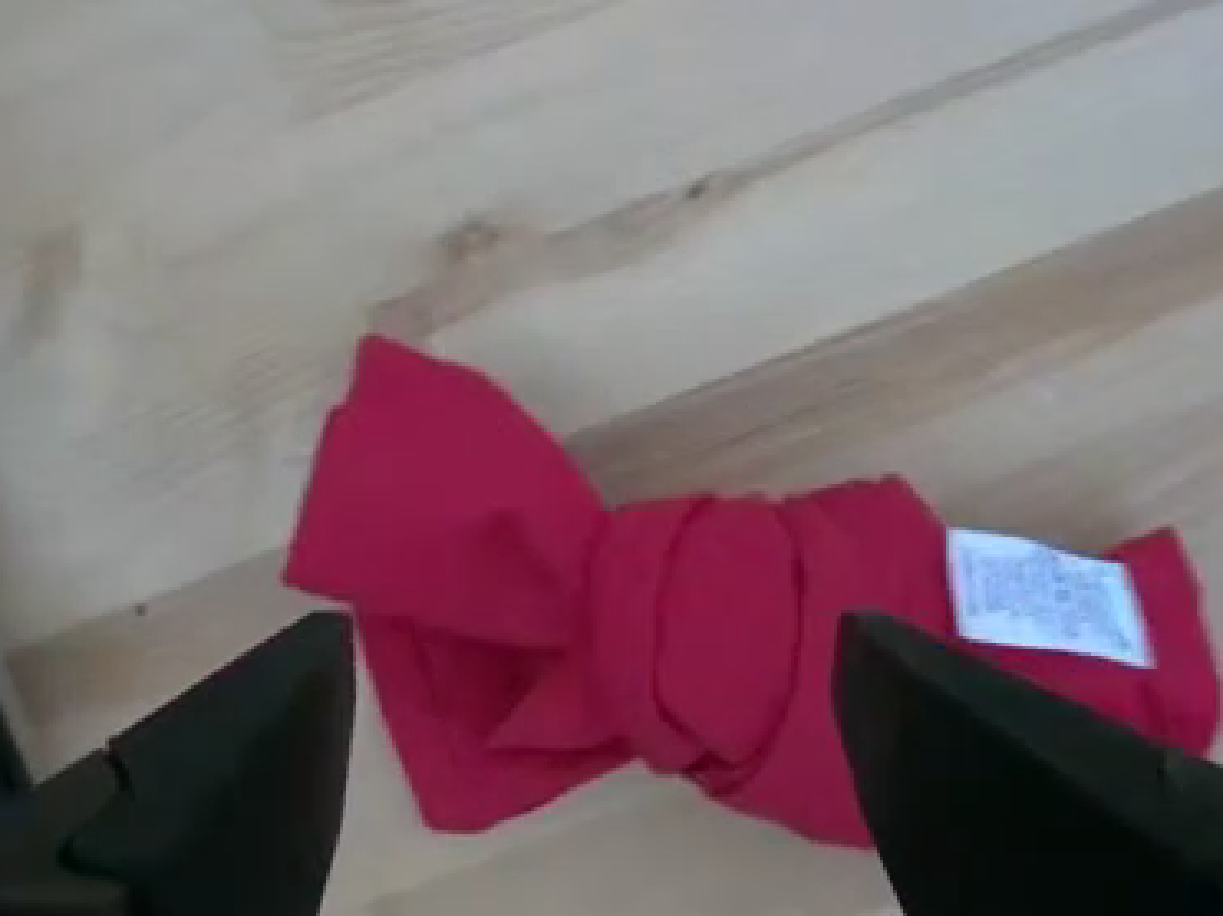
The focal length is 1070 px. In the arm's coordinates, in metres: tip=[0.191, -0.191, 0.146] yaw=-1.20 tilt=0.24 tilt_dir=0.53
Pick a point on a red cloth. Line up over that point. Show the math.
Red cloth: pixel (588, 637)
Going straight down, the gripper lands at: (580, 508)
Gap right in the picture ≈ 0.002 m
Gap up in the picture ≈ -0.026 m
Picture right, in the arm's axes = (cos(yaw), sin(yaw)) = (cos(-1.20), sin(-1.20)) = (0.362, -0.932)
Picture up, in the arm's axes = (-sin(yaw), cos(yaw)) = (0.932, 0.362)
Move = gap right * picture right + gap up * picture up = 0.002 * (0.362, -0.932) + (-0.026) * (0.932, 0.362) = (-0.024, -0.011) m
New position = tip + move = (0.191, -0.191) + (-0.024, -0.011) = (0.167, -0.202) m
Distance to move = sqrt((-0.024)^2 + (-0.011)^2) = 0.026 m
Lined up to begin with (within 0.02 m)? 0.026 >= 0.02, so no
